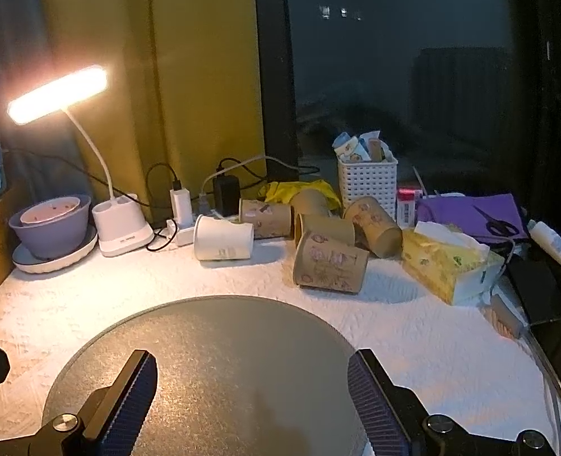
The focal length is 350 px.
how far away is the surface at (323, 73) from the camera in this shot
Estimated at 69.0 cm.
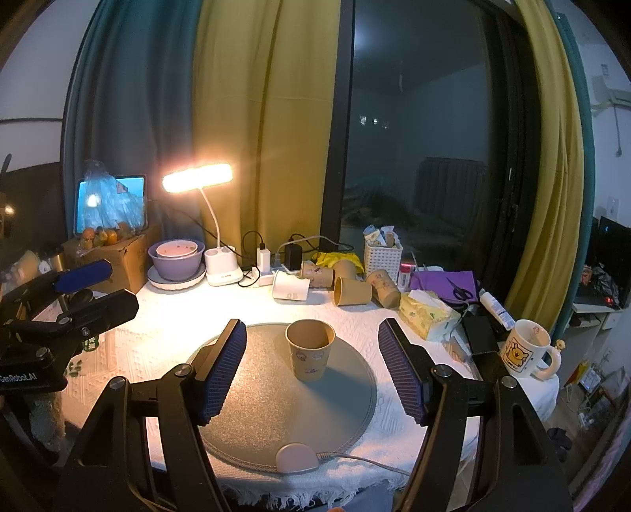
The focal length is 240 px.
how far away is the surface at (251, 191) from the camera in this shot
Estimated at 65.3 cm.
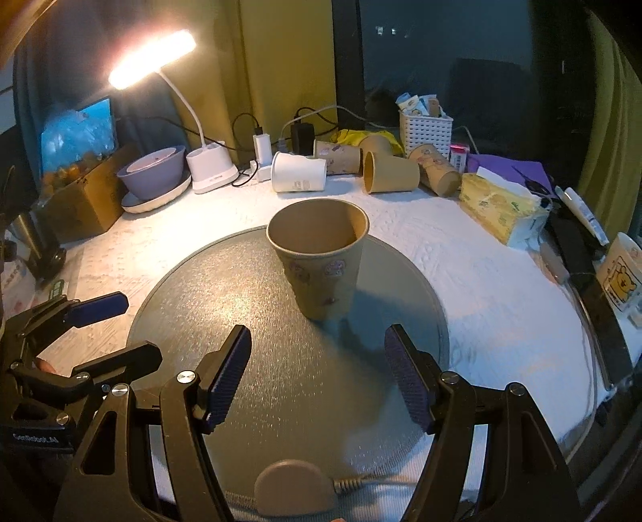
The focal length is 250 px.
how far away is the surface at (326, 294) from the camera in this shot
Estimated at 18.2 cm.
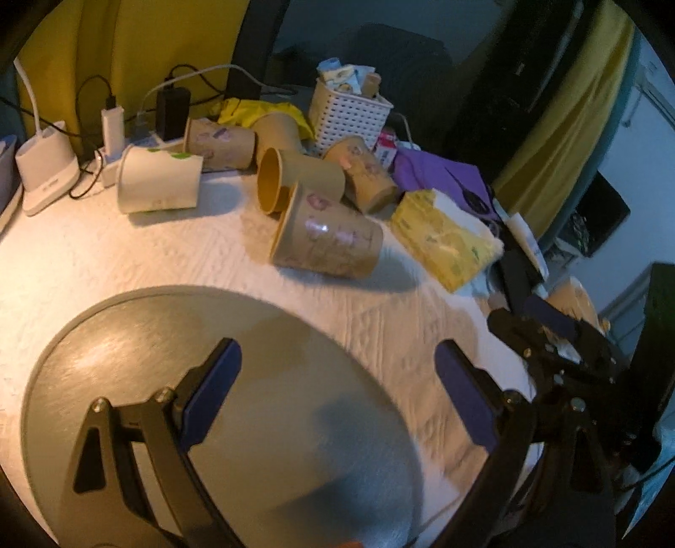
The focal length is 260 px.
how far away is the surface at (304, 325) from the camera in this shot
Estimated at 19.9 cm.
